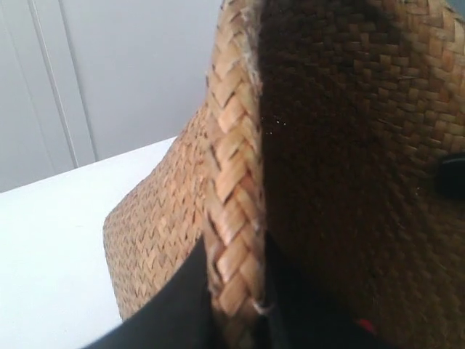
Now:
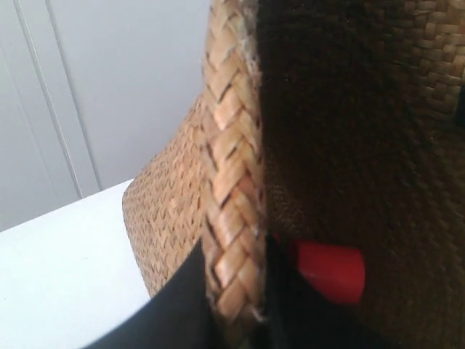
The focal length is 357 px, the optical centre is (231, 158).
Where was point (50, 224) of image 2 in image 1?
[45, 197]
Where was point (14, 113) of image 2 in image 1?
[14, 80]
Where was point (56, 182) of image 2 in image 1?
[53, 154]
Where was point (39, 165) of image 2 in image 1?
[37, 136]
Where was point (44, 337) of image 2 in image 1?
[34, 307]
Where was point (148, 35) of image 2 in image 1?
[155, 9]
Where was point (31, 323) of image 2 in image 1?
[22, 293]
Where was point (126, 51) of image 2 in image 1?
[131, 25]
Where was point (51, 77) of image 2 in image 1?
[53, 46]
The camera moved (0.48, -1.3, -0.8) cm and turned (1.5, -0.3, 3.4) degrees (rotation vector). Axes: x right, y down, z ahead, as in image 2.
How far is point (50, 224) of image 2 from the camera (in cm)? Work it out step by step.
In image 1: (45, 197)
Lens distortion: small
With the camera's turn undone = (45, 197) rotated by (-1.5, 0.3, -3.4) degrees = (50, 217)
Shift in y = 217 - 224 = -7 px, too small to triangulate
Estimated depth ≈ 61.3 cm
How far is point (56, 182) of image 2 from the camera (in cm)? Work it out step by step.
In image 1: (53, 154)
Lens distortion: small
With the camera's turn undone = (53, 154) rotated by (-1.5, 0.3, -3.4) degrees = (56, 174)
Shift in y = 174 - 182 = -8 px, too small to triangulate
Estimated depth ≈ 62.4 cm
